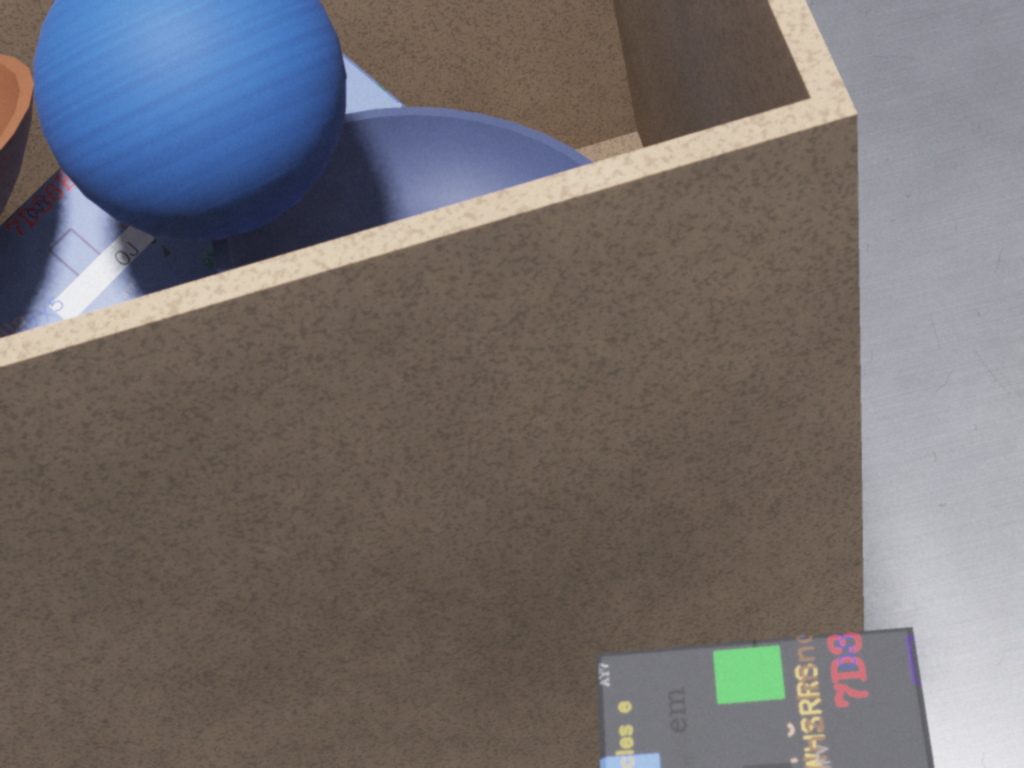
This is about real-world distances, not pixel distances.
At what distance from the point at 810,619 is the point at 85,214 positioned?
0.568 feet

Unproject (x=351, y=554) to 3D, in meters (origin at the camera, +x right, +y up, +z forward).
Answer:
(-0.026, -0.028, 0.260)

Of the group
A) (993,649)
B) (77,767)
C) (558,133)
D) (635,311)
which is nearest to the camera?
(635,311)

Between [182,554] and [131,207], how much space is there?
0.069 meters

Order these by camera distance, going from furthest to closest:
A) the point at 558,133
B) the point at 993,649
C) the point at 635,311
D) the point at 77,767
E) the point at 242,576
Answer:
the point at 558,133 > the point at 993,649 > the point at 77,767 > the point at 242,576 > the point at 635,311

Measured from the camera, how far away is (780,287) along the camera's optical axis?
224mm

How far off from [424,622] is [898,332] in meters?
0.200

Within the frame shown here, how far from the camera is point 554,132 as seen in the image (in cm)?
47.9

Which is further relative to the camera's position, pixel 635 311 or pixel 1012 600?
pixel 1012 600

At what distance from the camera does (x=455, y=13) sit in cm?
43.2

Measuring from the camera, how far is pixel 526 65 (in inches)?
17.85

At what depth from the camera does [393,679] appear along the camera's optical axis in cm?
30.3

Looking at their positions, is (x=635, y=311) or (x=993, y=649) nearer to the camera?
(x=635, y=311)

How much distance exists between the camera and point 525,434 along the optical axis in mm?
242

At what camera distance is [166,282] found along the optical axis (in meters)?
0.338

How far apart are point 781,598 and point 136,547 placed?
0.423 feet

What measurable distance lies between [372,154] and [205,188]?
73 mm

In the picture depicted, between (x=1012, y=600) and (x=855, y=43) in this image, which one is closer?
(x=1012, y=600)

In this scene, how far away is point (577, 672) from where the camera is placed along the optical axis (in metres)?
0.318

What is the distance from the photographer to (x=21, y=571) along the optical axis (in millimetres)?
243

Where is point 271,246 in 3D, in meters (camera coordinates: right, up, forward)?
(-0.049, 0.028, 0.329)

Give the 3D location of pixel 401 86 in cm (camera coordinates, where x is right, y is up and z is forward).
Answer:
(-3.1, 8.4, 45.0)

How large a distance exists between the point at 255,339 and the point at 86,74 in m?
0.088
